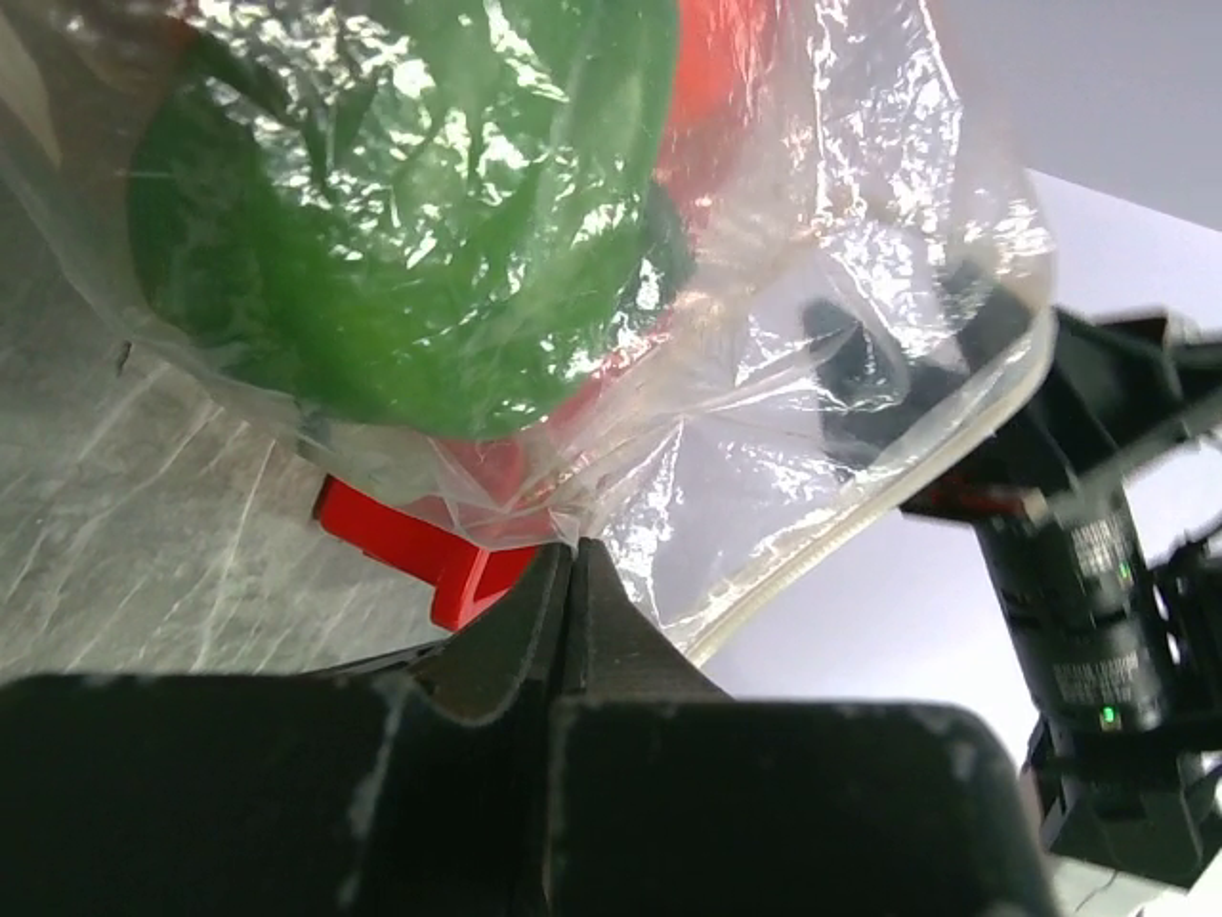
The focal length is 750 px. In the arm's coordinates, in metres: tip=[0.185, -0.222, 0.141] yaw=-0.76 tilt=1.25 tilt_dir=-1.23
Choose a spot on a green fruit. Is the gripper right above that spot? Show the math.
Green fruit: pixel (401, 211)
Spot straight below the gripper: (27, 337)
Gap right in the picture: about 0.026 m
Gap up in the picture: about 0.062 m
Picture right, in the arm's axes = (cos(yaw), sin(yaw)) = (cos(-0.76), sin(-0.76)) = (0.725, -0.689)
Picture up, in the arm's axes = (-sin(yaw), cos(yaw)) = (0.689, 0.725)
Move = gap right * picture right + gap up * picture up = 0.026 * (0.725, -0.689) + 0.062 * (0.689, 0.725) = (0.062, 0.027) m
Goal = tip + move = (0.185, -0.222) + (0.062, 0.027) = (0.247, -0.195) m
Distance to move = sqrt(0.062^2 + 0.027^2) = 0.068 m
Lined up (within 0.02 m)? 0.068 >= 0.02, so no
